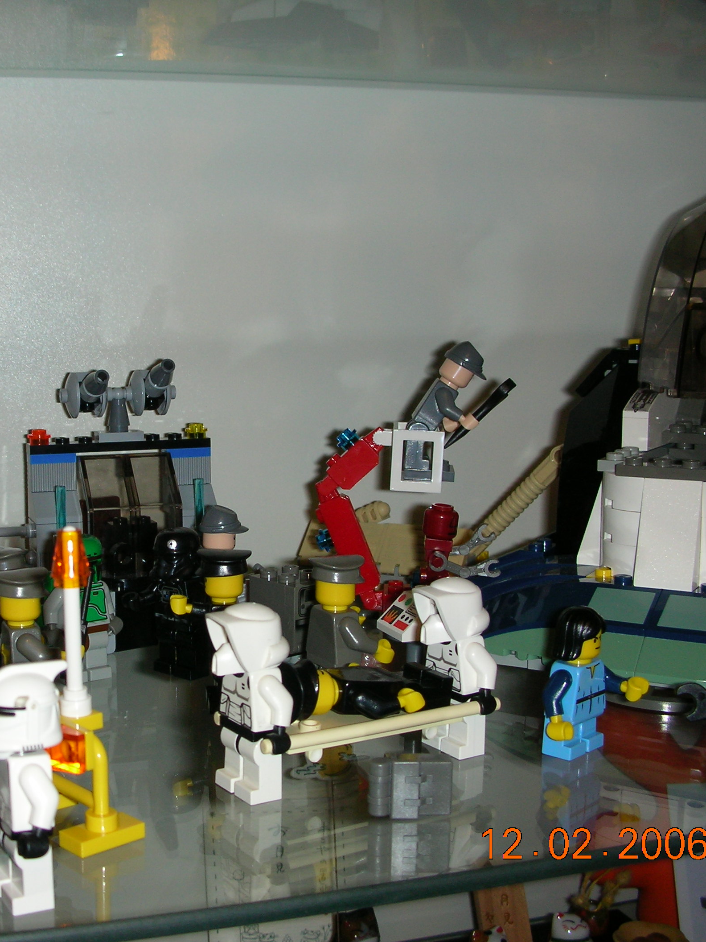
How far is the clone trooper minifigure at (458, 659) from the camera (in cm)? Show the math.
Endpoints: (451, 577), (464, 758)
Actual size ≈ 4.5 cm
Size in the image = sqrt((464 - 451)^2 + (758 - 577)^2) = 181 px
Focal length ≈ 1270 px
Distance from the camera = focal length * actual size / size in the image = 1270 * 4.5 / 181 = 31.6 cm
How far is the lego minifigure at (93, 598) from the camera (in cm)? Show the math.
Endpoints: (83, 535), (99, 679)
Actual size ≈ 4.2 cm
Size in the image = sqrt((99 - 83)^2 + (679 - 535)^2) = 145 px
Distance from the camera = focal length * actual size / size in the image = 1270 * 4.2 / 145 = 36.8 cm
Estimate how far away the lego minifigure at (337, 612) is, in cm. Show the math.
Endpoints: (343, 555), (343, 666)
Actual size ≈ 3.0 cm
Size in the image = 666 - 555 = 111 px
Distance from the camera = focal length * actual size / size in the image = 1270 * 3.0 / 111 = 34.3 cm
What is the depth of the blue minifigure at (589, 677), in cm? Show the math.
Endpoints: (593, 609), (564, 759)
Actual size ≈ 3.7 cm
Size in the image = sqrt((593 - 564)^2 + (759 - 609)^2) = 153 px
Distance from the camera = focal length * actual size / size in the image = 1270 * 3.7 / 153 = 30.7 cm
